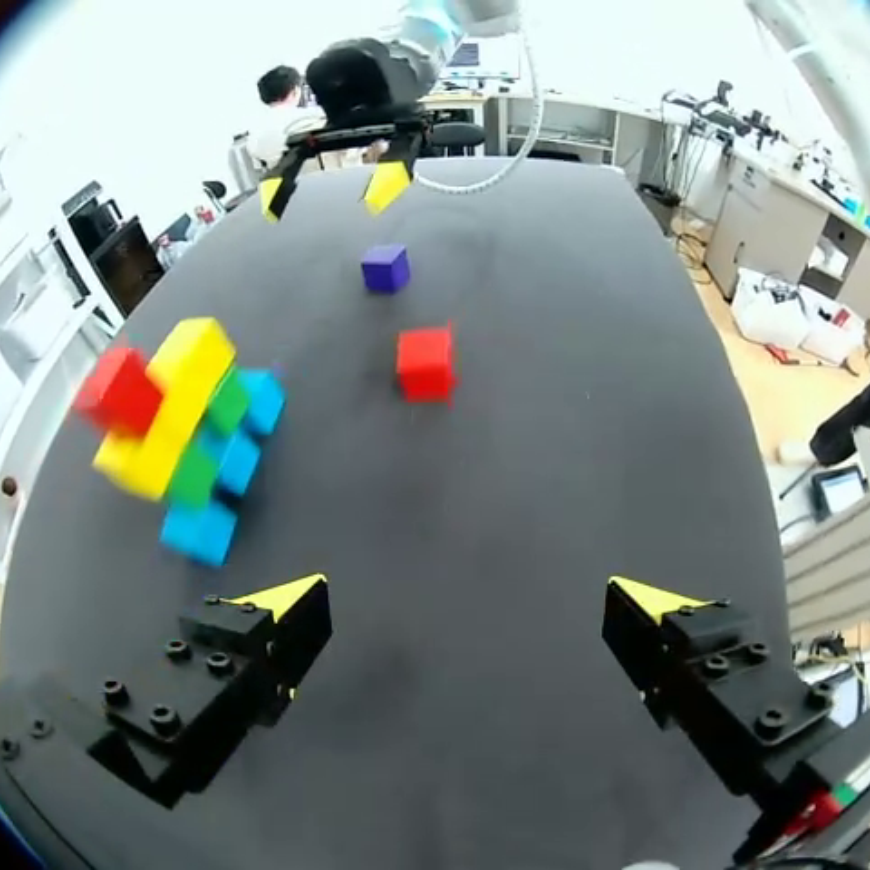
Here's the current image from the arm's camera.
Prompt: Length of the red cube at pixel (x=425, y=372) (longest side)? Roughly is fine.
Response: Around 4 cm, longest side.

